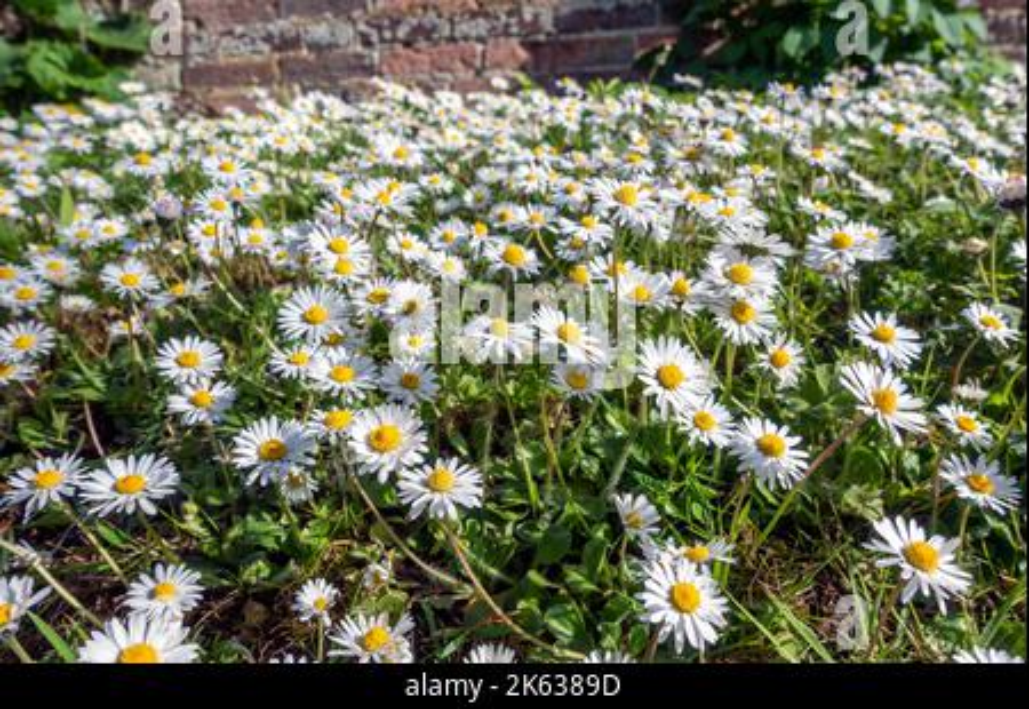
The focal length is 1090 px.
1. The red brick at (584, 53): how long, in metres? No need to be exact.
0.21 m
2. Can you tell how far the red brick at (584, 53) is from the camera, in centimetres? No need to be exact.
237 cm
